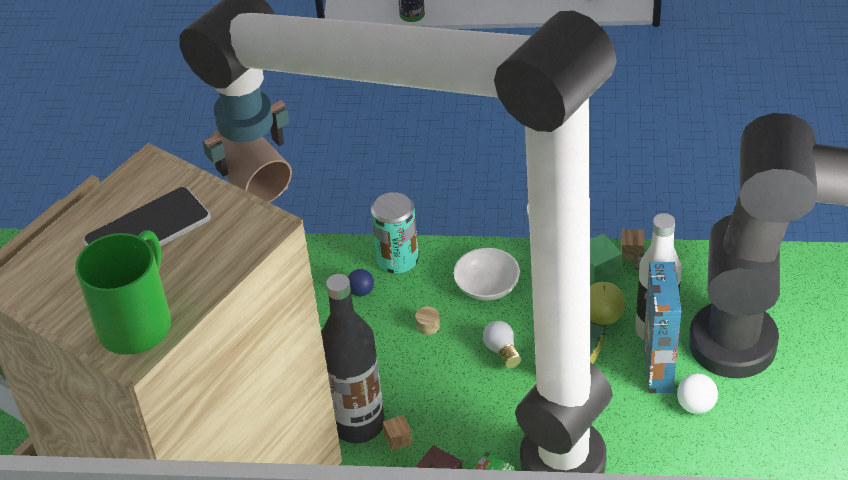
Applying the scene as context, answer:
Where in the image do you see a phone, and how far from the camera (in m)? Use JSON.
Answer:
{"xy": [159, 218], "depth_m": 1.811}

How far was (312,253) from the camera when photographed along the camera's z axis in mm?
2436

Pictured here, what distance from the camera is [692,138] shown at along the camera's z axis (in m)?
3.465

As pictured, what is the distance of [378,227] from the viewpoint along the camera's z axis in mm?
2327

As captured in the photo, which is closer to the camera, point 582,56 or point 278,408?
point 582,56

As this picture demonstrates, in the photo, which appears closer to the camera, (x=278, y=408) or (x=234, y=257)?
(x=234, y=257)

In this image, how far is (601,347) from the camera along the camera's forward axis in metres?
2.263

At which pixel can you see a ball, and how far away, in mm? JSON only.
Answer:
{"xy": [697, 393], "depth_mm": 2138}

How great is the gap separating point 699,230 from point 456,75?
1.689 metres

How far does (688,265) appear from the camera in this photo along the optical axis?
237.3cm

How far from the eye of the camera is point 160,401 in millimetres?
1704

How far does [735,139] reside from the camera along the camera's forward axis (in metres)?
3.454

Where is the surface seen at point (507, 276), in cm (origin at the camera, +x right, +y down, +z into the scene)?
(12.9, 5.7, 236.8)

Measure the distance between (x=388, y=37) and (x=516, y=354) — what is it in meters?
0.649

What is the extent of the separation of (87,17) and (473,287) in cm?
191.2

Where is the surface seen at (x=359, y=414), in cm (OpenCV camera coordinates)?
(-9.0, 24.3, 212.8)

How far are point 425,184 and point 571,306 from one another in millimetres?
1590

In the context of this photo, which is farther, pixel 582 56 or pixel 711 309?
pixel 711 309

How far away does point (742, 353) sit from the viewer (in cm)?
220.3
